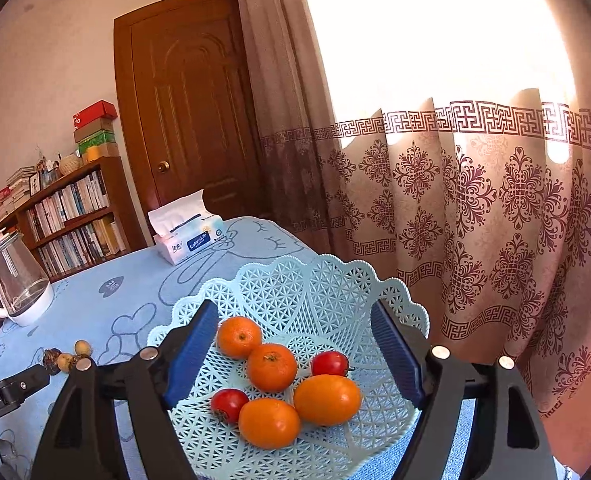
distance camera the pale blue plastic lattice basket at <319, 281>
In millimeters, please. It's roughly 242 mm from the lens.
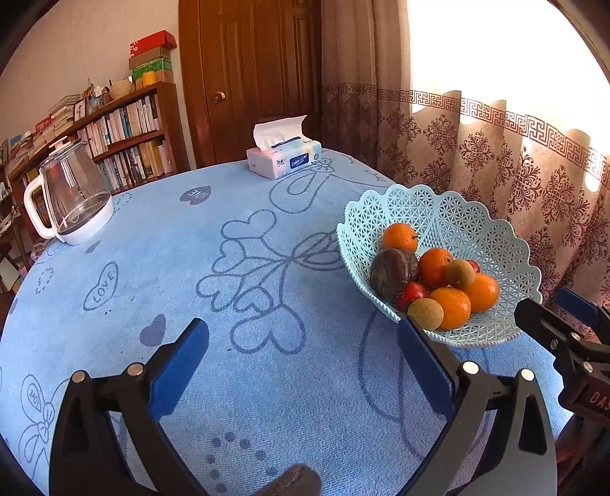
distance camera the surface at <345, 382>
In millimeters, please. It's roughly 150 mm from the lens.
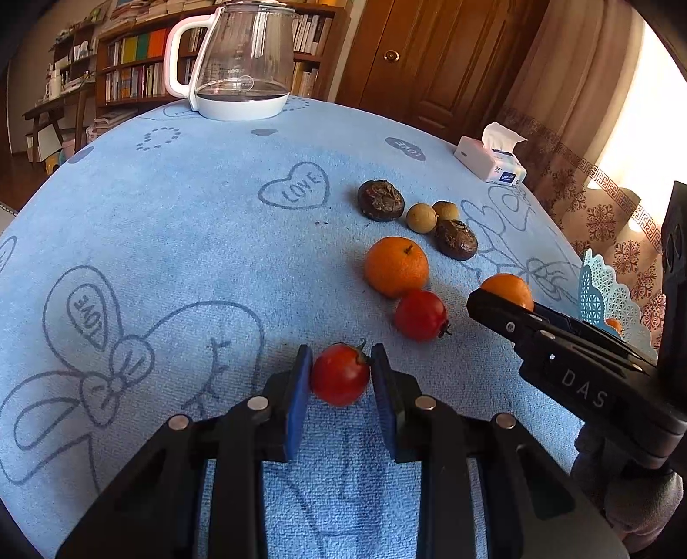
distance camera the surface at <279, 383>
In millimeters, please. It's roughly 90 mm from the lens.
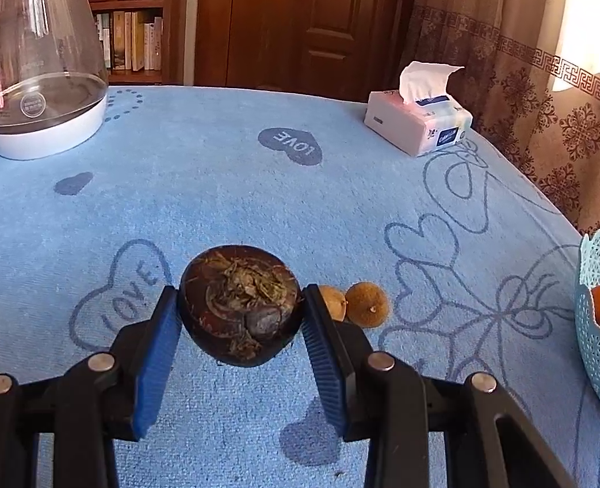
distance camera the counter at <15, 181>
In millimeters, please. It's roughly 221 mm from the lens.
